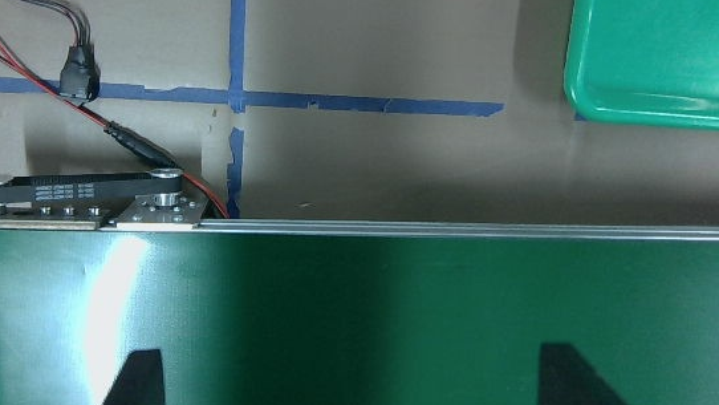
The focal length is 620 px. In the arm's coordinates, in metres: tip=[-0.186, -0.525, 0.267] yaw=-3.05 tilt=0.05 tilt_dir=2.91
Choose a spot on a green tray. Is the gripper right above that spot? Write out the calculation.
Green tray: pixel (644, 44)
Spot straight below the gripper: (302, 171)
Gap right in the picture ≈ 0.238 m
Gap up in the picture ≈ 0.084 m
Picture right, in the arm's axes = (cos(yaw), sin(yaw)) = (cos(-3.05), sin(-3.05)) = (-0.996, -0.091)
Picture up, in the arm's axes = (-sin(yaw), cos(yaw)) = (0.091, -0.996)
Move = gap right × picture right + gap up × picture up = 0.238 × (-0.996, -0.091) + 0.084 × (0.091, -0.996) = (-0.229, -0.105) m
Target = tip + move = (-0.186, -0.525) + (-0.229, -0.105) = (-0.415, -0.630) m
Distance to move = √((-0.229)² + (-0.105)²) = 0.252 m
Lined up (within 0.02 m)? 0.252 ≥ 0.02, so no
